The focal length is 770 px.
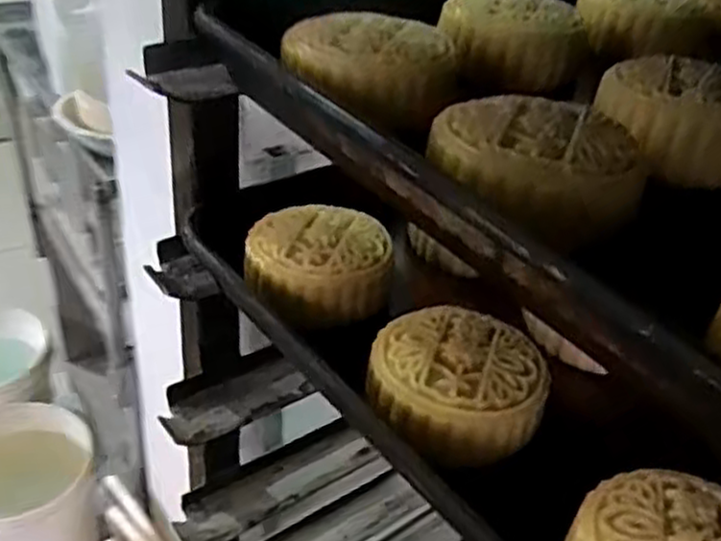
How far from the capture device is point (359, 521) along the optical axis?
0.592 metres

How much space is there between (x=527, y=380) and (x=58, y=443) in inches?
55.19

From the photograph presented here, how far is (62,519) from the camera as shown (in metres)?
1.292

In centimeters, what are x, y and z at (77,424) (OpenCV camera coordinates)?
(-53.9, 29.3, 146.9)

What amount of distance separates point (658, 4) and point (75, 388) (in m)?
1.585

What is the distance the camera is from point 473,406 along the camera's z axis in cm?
27.1

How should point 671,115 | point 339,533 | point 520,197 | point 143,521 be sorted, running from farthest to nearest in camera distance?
point 143,521
point 339,533
point 671,115
point 520,197

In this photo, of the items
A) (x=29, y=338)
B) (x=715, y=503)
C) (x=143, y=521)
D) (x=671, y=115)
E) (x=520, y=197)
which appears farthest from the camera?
(x=29, y=338)

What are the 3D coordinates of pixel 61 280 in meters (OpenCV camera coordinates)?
(-0.654, 0.022, 1.690)

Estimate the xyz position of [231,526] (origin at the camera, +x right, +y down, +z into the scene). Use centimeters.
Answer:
(-7.9, 15.7, 47.3)

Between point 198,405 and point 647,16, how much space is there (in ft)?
1.019

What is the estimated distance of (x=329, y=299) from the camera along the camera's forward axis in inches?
13.11

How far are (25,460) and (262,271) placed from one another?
1.389m

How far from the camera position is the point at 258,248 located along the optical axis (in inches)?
13.45

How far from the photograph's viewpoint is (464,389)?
10.86 inches

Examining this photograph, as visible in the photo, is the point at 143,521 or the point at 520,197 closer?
the point at 520,197

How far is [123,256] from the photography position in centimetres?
111.6

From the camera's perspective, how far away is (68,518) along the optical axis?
4.282 ft

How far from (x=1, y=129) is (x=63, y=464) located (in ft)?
5.151

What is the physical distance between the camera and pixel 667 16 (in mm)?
380

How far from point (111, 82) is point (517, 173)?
33.42 inches

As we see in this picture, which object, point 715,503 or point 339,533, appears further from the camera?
point 339,533

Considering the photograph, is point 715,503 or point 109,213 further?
point 109,213
